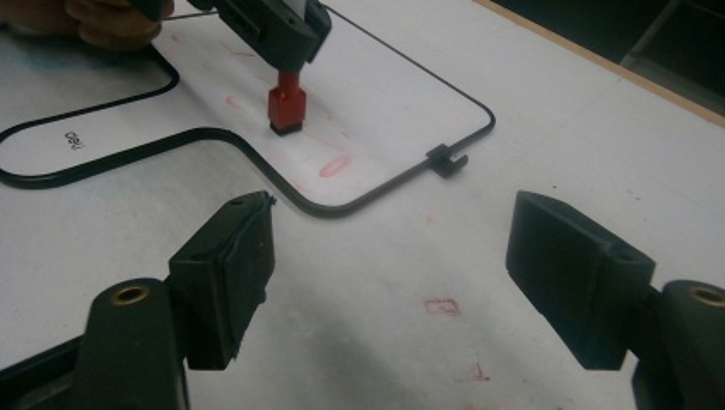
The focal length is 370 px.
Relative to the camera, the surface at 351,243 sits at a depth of 0.16 m.
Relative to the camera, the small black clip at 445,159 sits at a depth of 0.21 m.
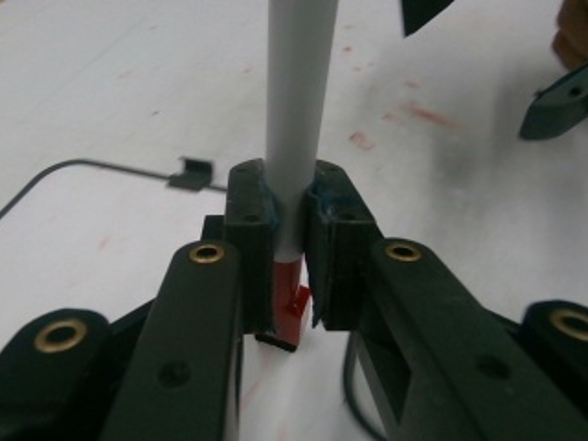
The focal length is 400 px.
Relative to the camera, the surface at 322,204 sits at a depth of 0.09 m.
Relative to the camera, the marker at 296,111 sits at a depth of 0.08 m.
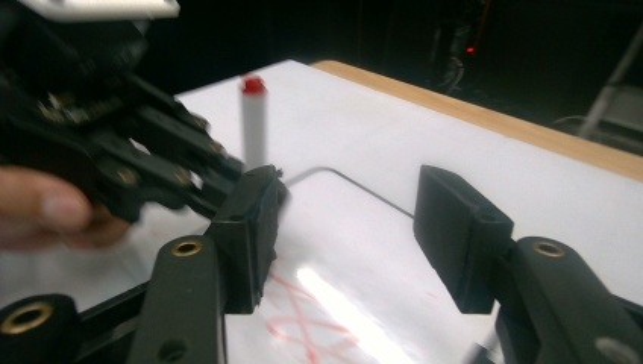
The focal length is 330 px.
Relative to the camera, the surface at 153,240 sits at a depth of 0.27 m.
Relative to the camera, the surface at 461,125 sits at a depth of 0.41 m.
